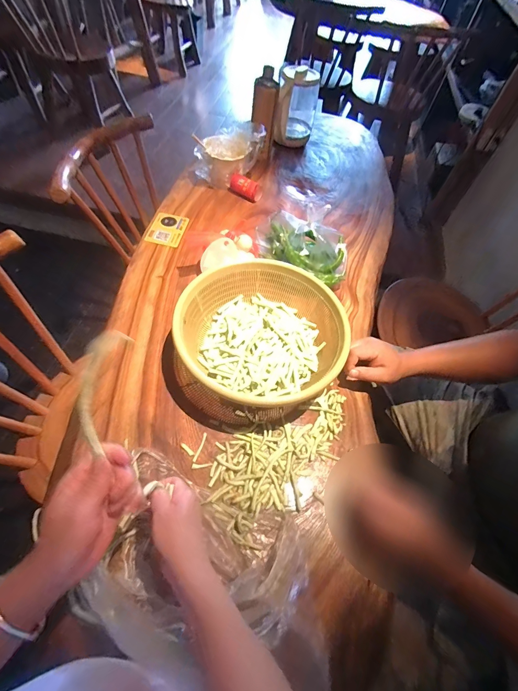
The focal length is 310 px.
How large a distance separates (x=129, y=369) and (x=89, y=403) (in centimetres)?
9.4

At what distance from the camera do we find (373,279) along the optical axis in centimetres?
84.0

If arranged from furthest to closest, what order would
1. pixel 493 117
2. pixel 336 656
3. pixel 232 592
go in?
pixel 493 117
pixel 336 656
pixel 232 592

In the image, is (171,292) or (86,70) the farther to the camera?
(86,70)

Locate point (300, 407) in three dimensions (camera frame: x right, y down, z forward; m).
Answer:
(0.082, 0.122, 0.618)

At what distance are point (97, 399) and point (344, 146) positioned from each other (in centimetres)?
127.3

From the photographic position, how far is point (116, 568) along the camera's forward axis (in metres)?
0.46

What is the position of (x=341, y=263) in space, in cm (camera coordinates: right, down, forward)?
(20.4, -20.3, 77.8)

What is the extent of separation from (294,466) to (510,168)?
1.78 metres

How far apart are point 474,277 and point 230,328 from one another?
49.53 inches

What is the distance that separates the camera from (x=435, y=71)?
5.954 feet

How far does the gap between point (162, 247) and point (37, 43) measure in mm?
2171

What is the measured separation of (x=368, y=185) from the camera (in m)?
1.08

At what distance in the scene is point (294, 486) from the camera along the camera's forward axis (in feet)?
1.77

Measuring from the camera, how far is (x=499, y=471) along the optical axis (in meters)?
0.60

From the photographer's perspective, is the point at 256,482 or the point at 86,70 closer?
the point at 256,482

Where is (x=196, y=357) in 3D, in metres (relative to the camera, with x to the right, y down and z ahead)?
(-0.123, 0.024, 0.617)

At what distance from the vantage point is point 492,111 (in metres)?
1.56

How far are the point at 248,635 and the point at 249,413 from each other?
339 mm

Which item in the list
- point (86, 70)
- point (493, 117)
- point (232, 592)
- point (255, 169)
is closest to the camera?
point (232, 592)

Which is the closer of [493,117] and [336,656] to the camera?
[336,656]

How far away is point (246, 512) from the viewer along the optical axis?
51.0 cm

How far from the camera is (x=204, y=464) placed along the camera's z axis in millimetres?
549
